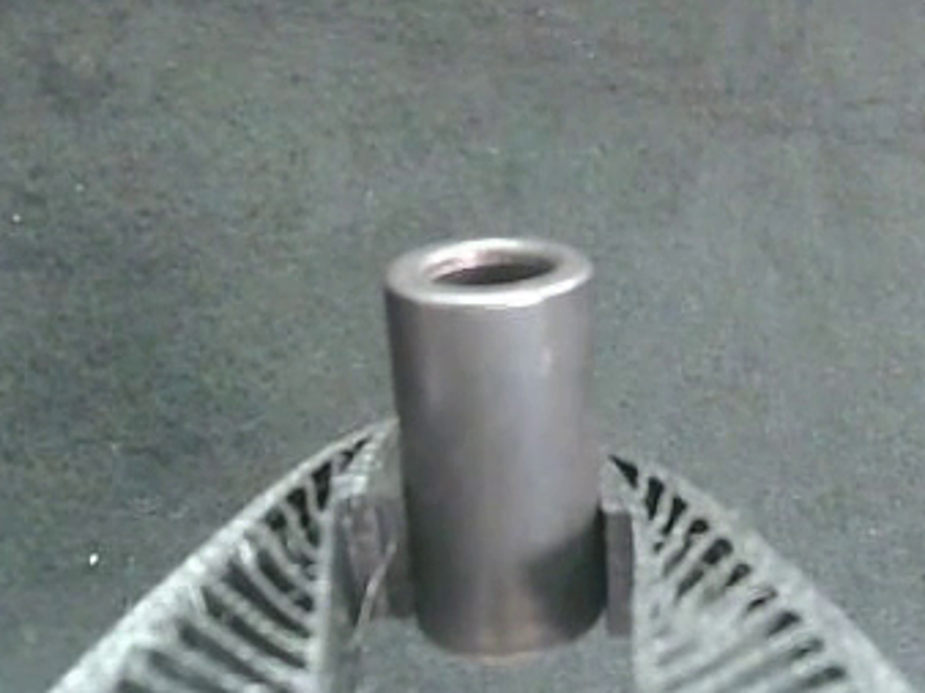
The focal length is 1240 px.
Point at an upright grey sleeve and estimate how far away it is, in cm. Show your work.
Position in the image: (488, 431)
Edge pixels: (486, 238), (506, 651)
Apparent span = √((506 − 486)² + (651 − 238)²) = 413 px
Physical span ≈ 3.9 cm
Depth = focal length × physical span ÷ apparent span = 1240 × 3.9 ÷ 413 = 11.7 cm
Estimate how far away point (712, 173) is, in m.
0.249
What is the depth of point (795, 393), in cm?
23.3
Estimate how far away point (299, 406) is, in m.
0.208
